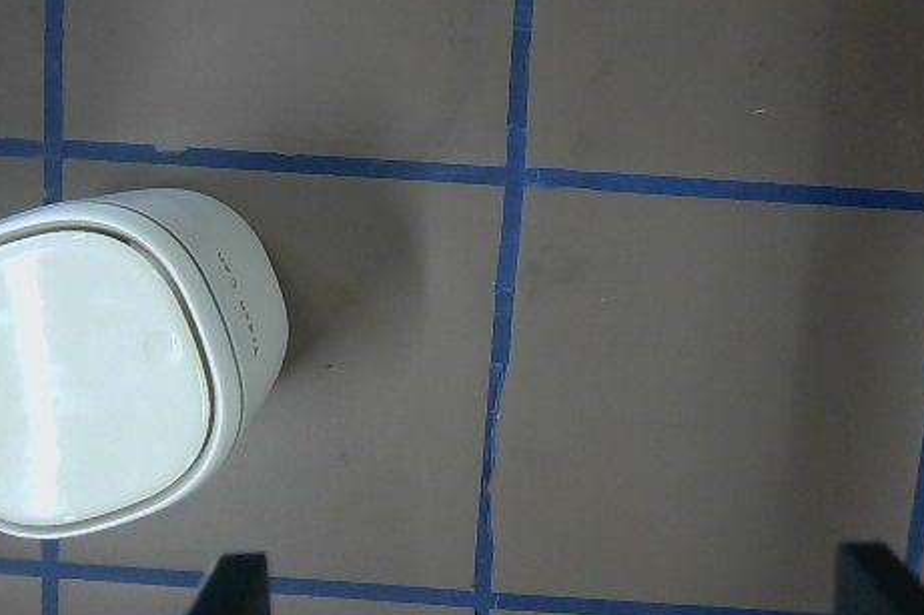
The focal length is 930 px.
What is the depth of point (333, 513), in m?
0.510
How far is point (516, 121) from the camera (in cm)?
47.9
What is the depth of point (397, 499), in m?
0.509
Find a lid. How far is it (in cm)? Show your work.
Location: (53, 353)
Edges: (10, 243), (100, 513)
Apparent size = √((100 - 10)² + (513 - 243)²) = 285 px
Physical size ≈ 11.3 cm
Depth = focal length × physical size / apparent size = 930 × 11.3 / 285 = 36.9 cm
